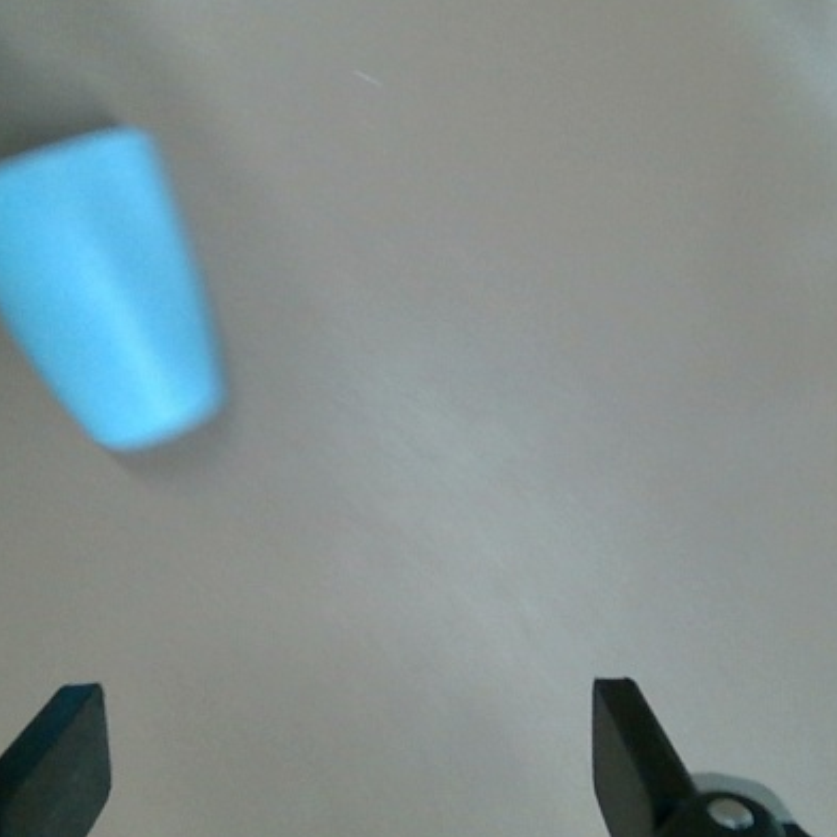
Operator: how wide the cup is? Roughly is fine. Don't use digits.
Robot: Eight centimetres.
Operator: How long is the cup, measured along its longest visible side? Roughly is fine. Don't use digits.
Robot: Twelve centimetres.
